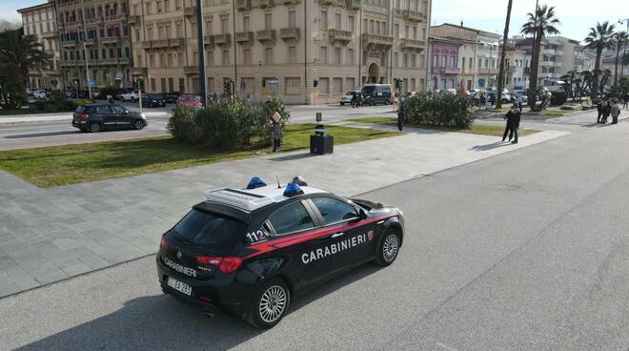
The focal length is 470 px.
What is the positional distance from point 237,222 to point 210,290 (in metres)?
0.77

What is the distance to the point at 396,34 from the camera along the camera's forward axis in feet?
206

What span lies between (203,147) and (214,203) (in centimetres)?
1301

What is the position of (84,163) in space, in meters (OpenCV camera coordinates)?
(-7.21, -0.37, 14.69)

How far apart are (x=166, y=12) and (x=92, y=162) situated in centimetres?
5598

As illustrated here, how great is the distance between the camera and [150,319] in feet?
17.4

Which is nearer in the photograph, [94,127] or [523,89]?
[94,127]

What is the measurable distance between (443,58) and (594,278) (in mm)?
72184

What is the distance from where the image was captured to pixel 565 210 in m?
10.1

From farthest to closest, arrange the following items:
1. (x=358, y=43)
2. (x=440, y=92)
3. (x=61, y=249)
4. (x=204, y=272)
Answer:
(x=358, y=43)
(x=440, y=92)
(x=61, y=249)
(x=204, y=272)

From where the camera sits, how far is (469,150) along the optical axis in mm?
19266

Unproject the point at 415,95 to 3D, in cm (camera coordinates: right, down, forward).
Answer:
(620, -486, 2864)

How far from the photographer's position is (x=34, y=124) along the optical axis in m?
28.1

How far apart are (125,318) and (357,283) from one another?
290 centimetres

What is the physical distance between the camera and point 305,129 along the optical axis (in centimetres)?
2547

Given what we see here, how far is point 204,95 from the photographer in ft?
58.2

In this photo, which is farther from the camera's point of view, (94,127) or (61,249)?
(94,127)

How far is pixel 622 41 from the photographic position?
74.9 metres

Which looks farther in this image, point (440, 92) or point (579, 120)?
point (579, 120)

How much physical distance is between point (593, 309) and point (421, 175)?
8.68 m

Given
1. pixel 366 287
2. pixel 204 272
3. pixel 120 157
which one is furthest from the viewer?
pixel 120 157

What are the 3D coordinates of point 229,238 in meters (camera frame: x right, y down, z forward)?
(-0.91, 0.68, 5.01)

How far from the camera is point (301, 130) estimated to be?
24984 mm
